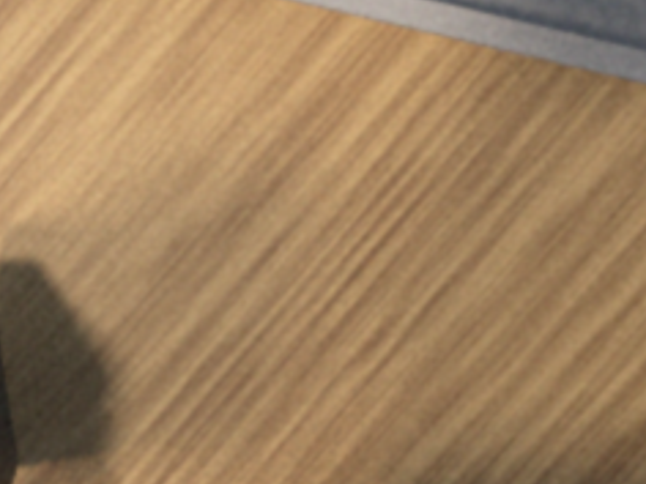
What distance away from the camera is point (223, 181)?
0.11 meters

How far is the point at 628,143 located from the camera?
0.11 m

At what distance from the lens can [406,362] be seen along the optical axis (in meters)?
0.11

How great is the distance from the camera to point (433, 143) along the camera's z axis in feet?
0.36

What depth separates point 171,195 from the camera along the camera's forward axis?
110 mm

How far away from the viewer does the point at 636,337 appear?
114mm

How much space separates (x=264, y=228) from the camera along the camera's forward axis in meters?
0.11
